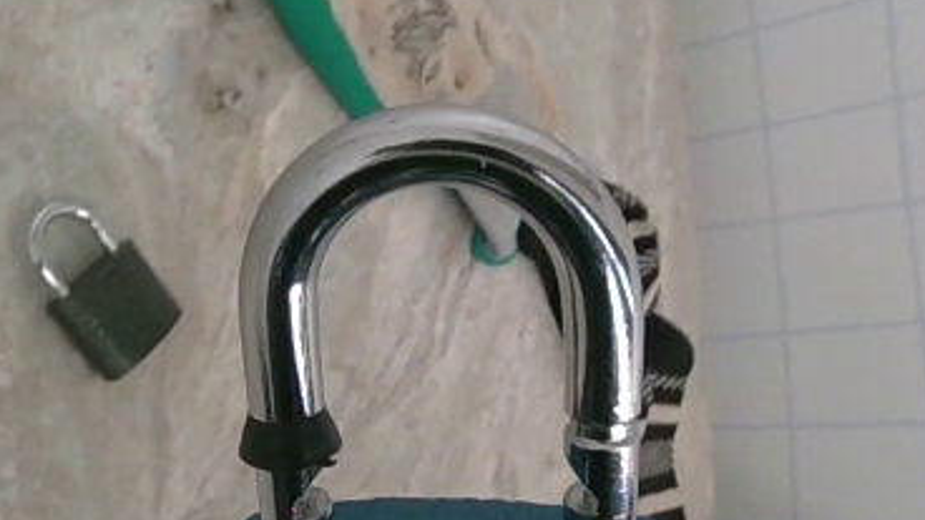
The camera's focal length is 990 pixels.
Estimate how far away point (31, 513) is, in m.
0.267
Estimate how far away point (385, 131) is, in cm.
7.2
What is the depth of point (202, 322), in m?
0.320
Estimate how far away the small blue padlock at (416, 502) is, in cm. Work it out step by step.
Real size ≈ 3.1 cm
Edge pixels: (262, 502), (634, 502)
Size in pixels = 634 − 262 = 372 px
Depth = focal length × real size / size in pixels = 990 × 3.1 / 372 = 8.2 cm
